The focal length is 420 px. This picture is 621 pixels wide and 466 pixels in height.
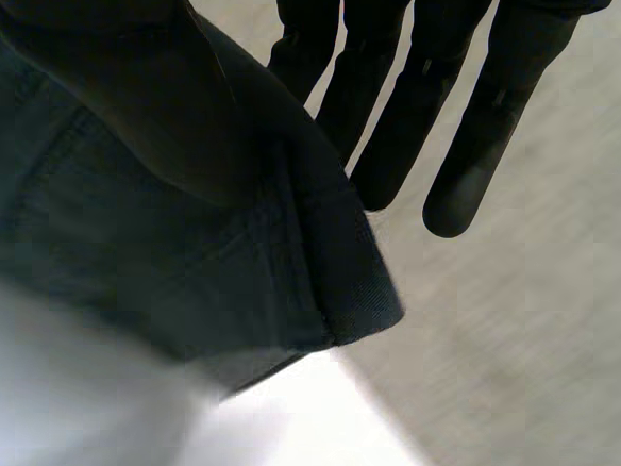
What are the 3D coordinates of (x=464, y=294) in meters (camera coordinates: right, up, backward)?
(0.209, -0.083, -0.569)

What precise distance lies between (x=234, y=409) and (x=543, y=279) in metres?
0.408

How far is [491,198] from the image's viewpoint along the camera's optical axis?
0.556m

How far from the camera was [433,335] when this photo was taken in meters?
0.584

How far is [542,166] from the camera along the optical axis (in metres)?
0.532

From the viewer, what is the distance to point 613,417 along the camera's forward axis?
19.71 inches

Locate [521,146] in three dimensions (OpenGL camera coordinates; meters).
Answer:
(0.278, 0.114, -0.543)

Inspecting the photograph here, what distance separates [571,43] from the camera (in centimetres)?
52.0

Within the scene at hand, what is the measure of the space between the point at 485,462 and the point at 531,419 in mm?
85

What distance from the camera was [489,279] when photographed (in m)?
0.556

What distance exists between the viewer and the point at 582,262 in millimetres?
514

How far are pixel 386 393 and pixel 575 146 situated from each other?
0.418m

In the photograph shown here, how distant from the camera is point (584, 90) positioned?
51.5 cm

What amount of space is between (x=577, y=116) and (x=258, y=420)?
0.519 m

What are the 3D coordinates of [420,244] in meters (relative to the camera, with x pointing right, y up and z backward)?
(0.156, -0.016, -0.592)

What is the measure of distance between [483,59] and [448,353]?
408 millimetres

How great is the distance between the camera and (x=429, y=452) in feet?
1.913

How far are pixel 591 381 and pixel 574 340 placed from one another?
51mm
